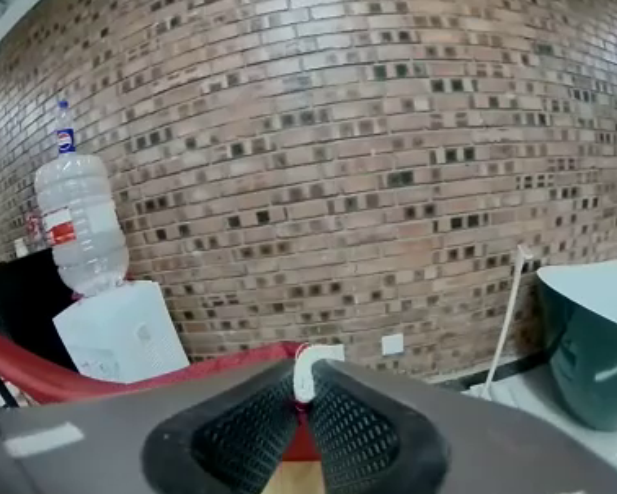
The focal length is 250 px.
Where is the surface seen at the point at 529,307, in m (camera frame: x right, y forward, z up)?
(1.033, 0.918, -0.290)

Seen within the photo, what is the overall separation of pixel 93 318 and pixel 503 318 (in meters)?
1.571

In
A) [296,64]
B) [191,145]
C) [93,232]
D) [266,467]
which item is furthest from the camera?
[191,145]

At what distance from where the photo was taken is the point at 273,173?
0.806 metres

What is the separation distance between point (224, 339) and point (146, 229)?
57.3cm

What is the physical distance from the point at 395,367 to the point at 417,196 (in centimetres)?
75.6

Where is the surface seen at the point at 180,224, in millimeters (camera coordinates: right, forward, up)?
(-486, 871, 85)

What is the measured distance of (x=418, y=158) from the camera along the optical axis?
2.526 feet

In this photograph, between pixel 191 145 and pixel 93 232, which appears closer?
pixel 93 232

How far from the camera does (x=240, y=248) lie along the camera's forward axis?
88.9 centimetres

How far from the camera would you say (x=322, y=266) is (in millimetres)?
896

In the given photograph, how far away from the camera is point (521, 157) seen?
2.431 feet

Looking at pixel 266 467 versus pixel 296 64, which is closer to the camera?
pixel 266 467

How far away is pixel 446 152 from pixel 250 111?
68.3 centimetres

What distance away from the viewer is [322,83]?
2.337ft

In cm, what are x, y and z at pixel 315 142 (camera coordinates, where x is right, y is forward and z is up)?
(2.4, 77.0, 34.3)

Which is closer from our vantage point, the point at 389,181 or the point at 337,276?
the point at 389,181

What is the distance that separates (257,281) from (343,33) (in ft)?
3.068

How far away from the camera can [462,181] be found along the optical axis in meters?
0.783

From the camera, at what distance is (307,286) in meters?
0.922

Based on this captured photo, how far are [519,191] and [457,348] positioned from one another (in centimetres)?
72.2

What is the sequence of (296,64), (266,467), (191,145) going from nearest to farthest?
1. (266,467)
2. (296,64)
3. (191,145)

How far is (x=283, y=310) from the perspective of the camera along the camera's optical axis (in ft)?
3.143
